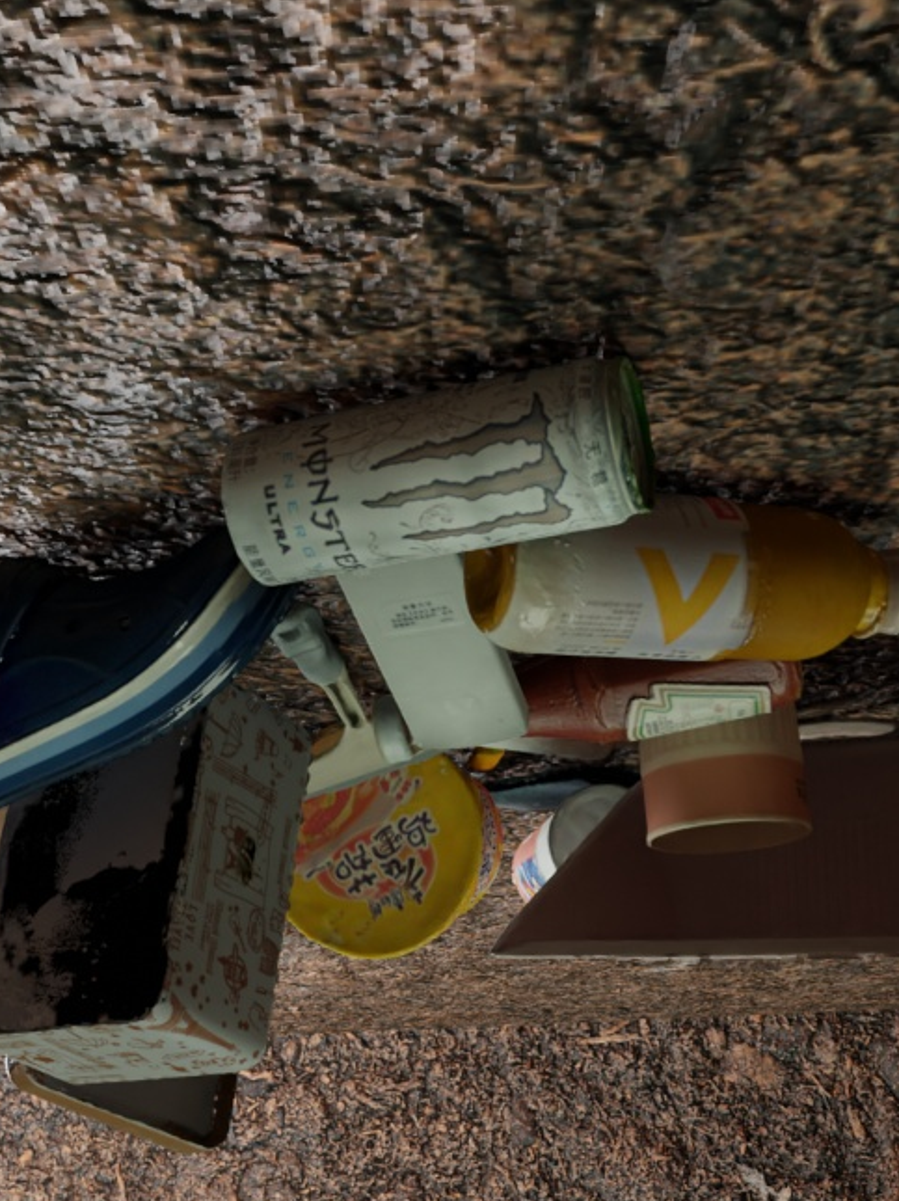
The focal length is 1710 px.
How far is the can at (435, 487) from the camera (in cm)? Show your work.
Edge pixels: (224, 517), (649, 432)
Physical size across the view ~ 15.3 cm
Size in pixels = sqrt((649 - 224)**2 + (517 - 432)**2) = 433 px
Depth = focal length * physical size / size in pixels = 1710 * 15.3 / 433 = 60.4 cm
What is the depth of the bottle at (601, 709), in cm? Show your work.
Edge pixels: (397, 704), (800, 695)
Physical size across the view ~ 19.7 cm
Size in pixels = sqrt((800 - 397)**2 + (704 - 695)**2) = 403 px
Depth = focal length * physical size / size in pixels = 1710 * 19.7 / 403 = 83.6 cm
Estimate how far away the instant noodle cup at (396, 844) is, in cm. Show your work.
Edge pixels: (294, 856), (501, 856)
Physical size across the view ~ 12.7 cm
Size in pixels = 501 - 294 = 207 px
Depth = focal length * physical size / size in pixels = 1710 * 12.7 / 207 = 104.9 cm
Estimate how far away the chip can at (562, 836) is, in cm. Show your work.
Edge pixels: (621, 786), (519, 896)
Physical size across the view ~ 10.2 cm
Size in pixels = sqrt((621 - 519)**2 + (896 - 786)**2) = 150 px
Depth = focal length * physical size / size in pixels = 1710 * 10.2 / 150 = 116.3 cm
